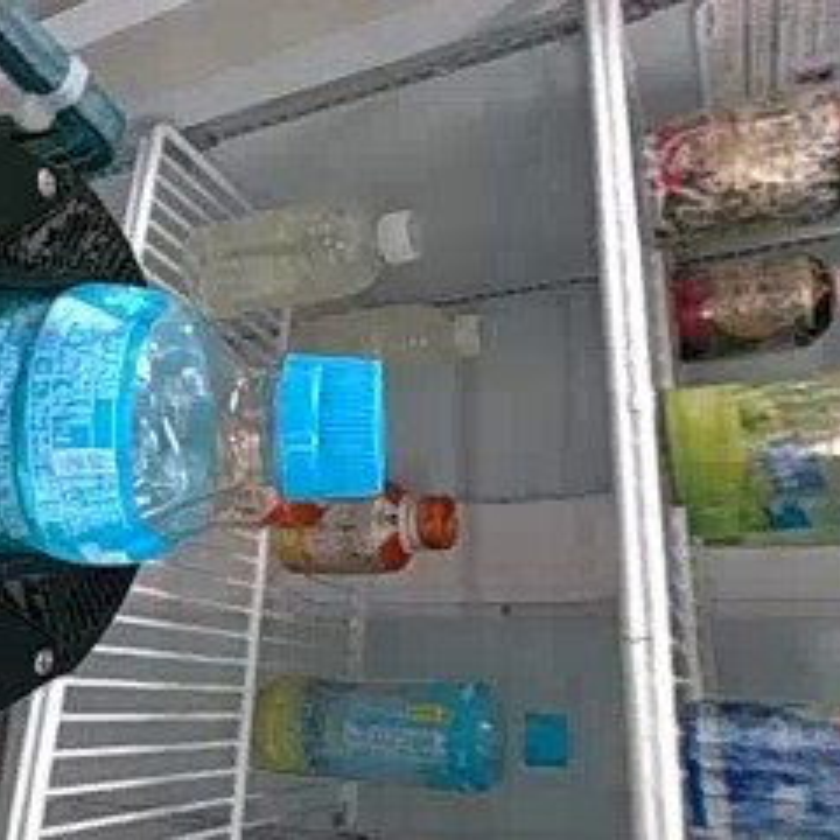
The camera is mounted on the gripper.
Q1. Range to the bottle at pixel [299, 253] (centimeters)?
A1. Roughly 45.6 centimeters.

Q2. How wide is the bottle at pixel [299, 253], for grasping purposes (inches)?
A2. That'd be about 2.2 inches.

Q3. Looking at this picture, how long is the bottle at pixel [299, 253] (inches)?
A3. Around 5.7 inches, longest side.

